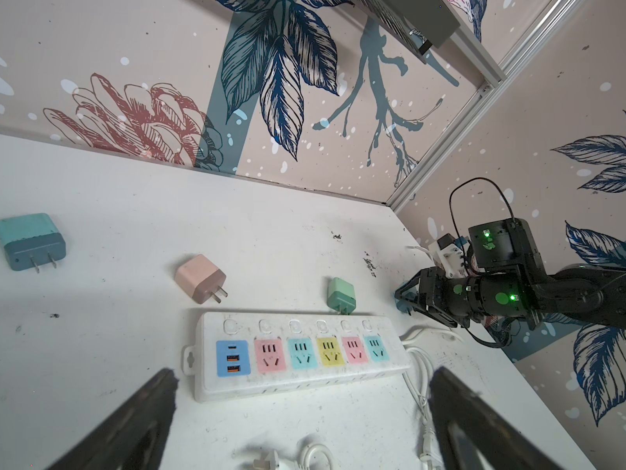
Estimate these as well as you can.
Query: If you measured from the camera, would point <167, 410> or point <151, 237> be closer? Tell me briefly.
Result: Point <167, 410>, it seems.
Query: Which one is closer up, point <168, 373> or point <246, 311>? Tell me briefly.
Result: Looks like point <168, 373>.
Query: Figure out whether point <365, 253> or point <385, 221> is nearer the camera. Tell me briefly.
Result: It looks like point <365, 253> is nearer.
Query: Where along the depth axis is point <407, 158>, counting from the camera? Tell me briefly.
Result: Looks like 31.9 inches.
